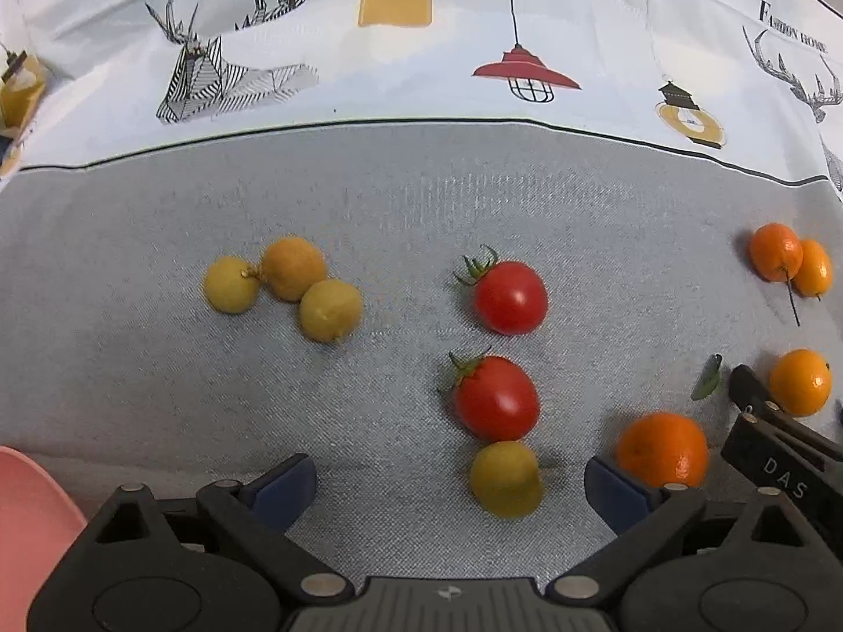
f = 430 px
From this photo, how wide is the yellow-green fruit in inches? 1.0 inches.
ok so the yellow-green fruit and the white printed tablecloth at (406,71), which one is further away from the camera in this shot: The white printed tablecloth.
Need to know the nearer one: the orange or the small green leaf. The orange.
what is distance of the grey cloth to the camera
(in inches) 8.3 inches.
